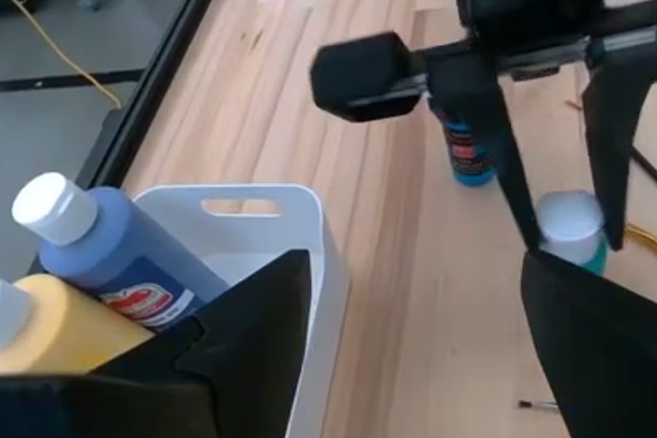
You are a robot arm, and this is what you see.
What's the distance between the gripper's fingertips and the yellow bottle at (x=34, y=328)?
201 millimetres.
